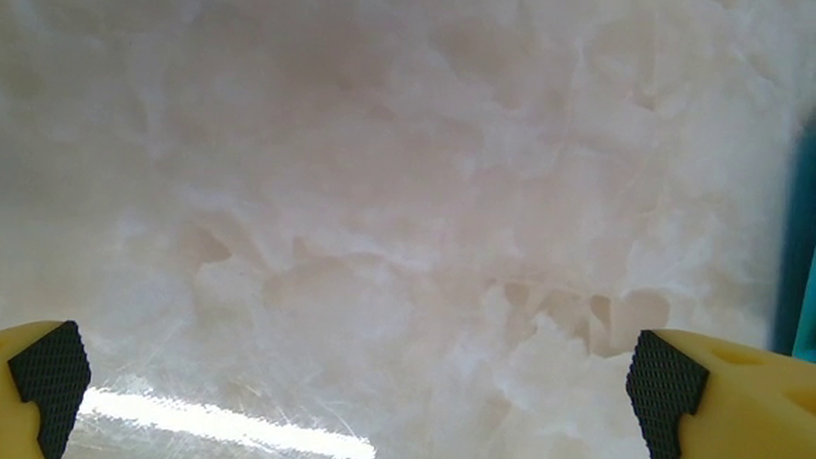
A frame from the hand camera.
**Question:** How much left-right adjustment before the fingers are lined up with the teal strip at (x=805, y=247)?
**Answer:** About 18.3 cm to the right.

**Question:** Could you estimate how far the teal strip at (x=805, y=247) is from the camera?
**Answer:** Its depth is about 22.5 cm.

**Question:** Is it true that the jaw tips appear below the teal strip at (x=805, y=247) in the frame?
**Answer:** Yes.

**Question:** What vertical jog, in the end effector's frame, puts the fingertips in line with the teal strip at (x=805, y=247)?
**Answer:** Shift 6.2 cm down.

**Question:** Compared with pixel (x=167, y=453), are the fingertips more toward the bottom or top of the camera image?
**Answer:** The fingertips are nearer the top of the camera image than pixel (x=167, y=453).

